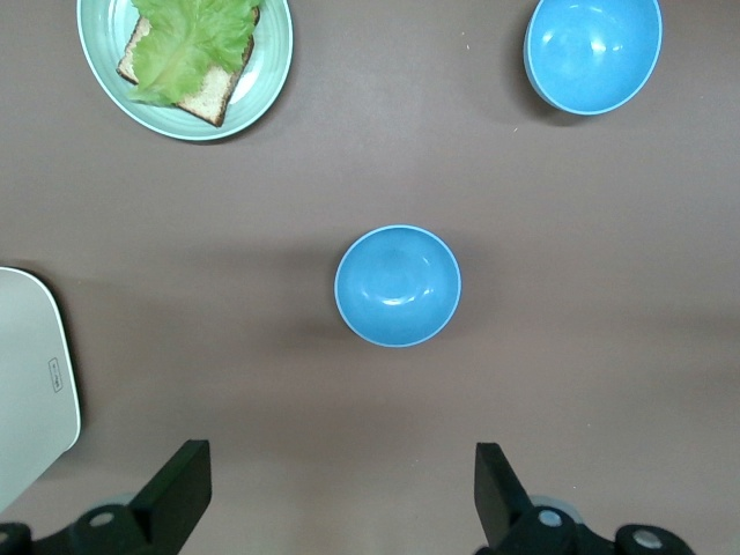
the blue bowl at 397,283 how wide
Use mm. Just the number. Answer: 137
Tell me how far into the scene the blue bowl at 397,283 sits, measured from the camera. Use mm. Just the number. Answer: 520
